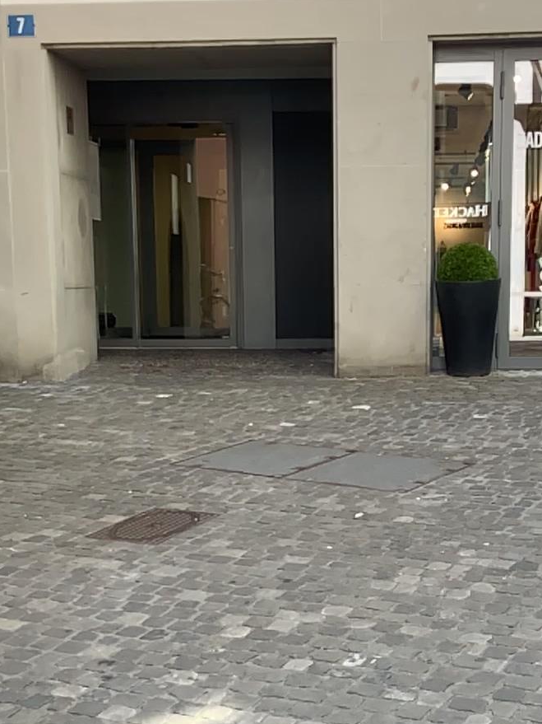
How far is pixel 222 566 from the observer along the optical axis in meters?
4.86

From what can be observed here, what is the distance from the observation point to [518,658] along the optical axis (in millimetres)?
3797

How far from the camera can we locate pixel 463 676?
12.0ft

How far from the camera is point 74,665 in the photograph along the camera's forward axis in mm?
3915
